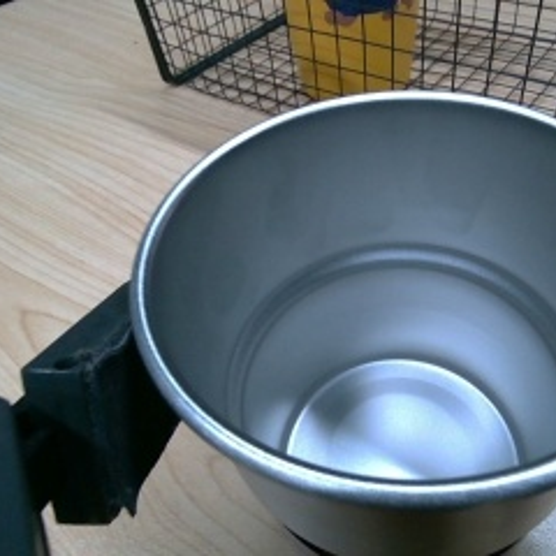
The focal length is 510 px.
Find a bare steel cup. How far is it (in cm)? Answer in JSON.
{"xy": [418, 283], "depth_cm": 10.9}
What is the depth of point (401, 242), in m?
0.10
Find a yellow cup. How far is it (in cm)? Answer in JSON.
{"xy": [332, 45], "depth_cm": 23.2}
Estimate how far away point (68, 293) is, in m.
0.19
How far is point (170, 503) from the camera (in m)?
0.13
